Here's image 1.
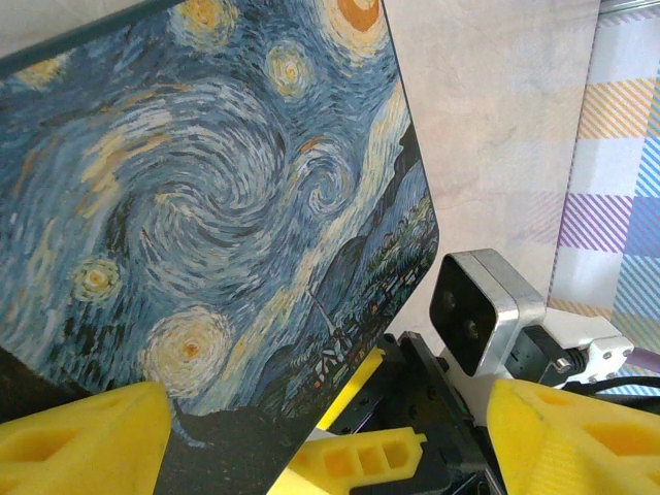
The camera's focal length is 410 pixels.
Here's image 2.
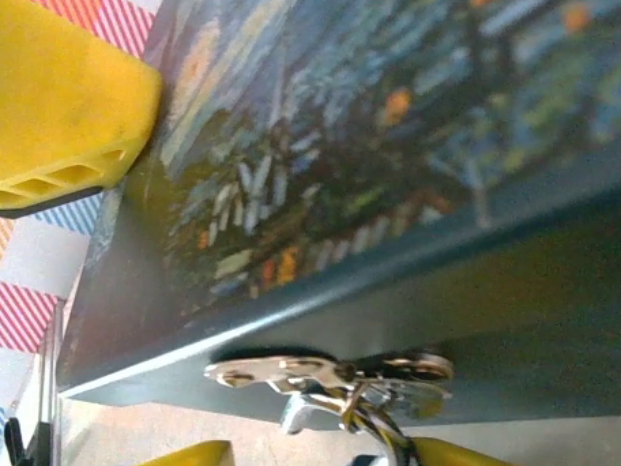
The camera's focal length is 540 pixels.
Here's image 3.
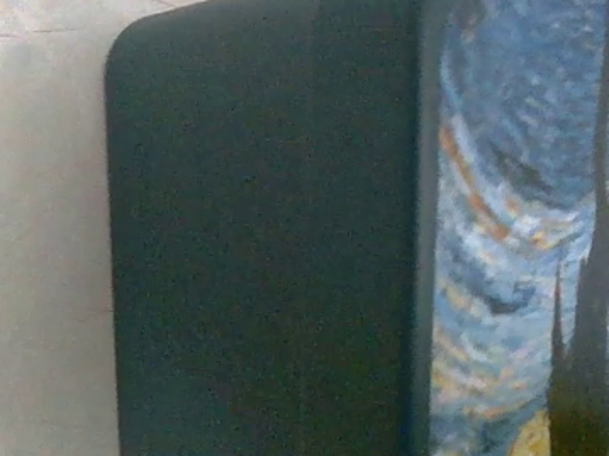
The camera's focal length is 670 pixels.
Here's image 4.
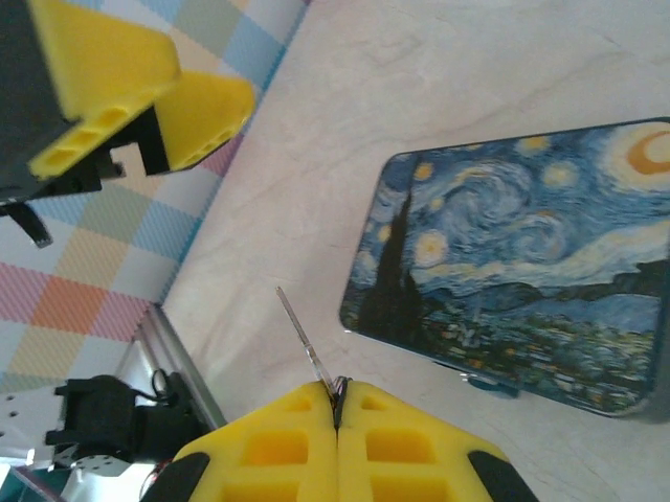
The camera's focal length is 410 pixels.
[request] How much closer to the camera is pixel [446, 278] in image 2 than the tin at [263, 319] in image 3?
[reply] 4.4 cm.
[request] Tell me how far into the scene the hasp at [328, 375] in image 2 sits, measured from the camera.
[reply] 6.9 cm.
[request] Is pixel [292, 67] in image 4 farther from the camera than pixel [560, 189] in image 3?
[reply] Yep.
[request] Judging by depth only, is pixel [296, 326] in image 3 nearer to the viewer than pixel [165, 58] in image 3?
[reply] Yep.
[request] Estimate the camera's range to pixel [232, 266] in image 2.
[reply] 6.3 cm.
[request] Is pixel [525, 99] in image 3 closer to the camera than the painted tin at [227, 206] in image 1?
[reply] Yep.
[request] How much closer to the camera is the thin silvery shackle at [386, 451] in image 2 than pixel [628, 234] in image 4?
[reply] 8.5 cm.
